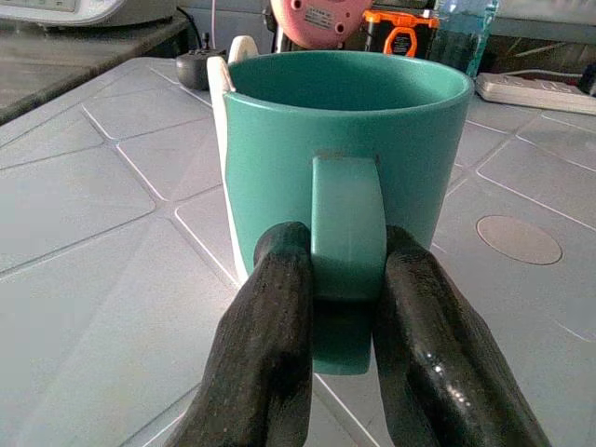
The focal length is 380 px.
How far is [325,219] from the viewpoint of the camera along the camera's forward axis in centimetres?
7.8

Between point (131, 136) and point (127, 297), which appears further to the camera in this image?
point (131, 136)

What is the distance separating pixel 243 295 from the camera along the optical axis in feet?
0.23

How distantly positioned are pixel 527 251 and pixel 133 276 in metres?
0.21

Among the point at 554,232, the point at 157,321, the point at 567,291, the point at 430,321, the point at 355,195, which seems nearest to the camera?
the point at 430,321

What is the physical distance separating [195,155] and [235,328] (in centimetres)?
23.3

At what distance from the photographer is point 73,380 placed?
12.7 centimetres

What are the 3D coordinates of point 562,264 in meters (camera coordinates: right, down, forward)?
(0.145, 0.026, 0.206)

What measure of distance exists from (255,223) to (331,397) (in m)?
0.07

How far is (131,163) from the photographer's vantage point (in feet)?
0.85

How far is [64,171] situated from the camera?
24.4 centimetres

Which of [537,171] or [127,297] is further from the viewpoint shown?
[537,171]

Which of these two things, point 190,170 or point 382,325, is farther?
point 190,170

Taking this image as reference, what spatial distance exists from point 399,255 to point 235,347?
0.04 metres

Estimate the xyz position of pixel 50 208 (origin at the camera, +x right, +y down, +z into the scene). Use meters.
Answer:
(-0.138, -0.005, 0.210)

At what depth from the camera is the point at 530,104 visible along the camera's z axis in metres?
0.45

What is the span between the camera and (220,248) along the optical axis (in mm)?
191

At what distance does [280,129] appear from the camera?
9.5cm

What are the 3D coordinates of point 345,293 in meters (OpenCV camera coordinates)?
(0.010, 0.015, 0.075)

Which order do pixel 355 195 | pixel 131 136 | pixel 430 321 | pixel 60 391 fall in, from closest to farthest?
pixel 430 321, pixel 355 195, pixel 60 391, pixel 131 136

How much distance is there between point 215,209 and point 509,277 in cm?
16.3

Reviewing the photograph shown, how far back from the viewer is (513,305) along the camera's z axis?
177 millimetres

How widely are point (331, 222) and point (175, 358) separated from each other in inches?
3.67
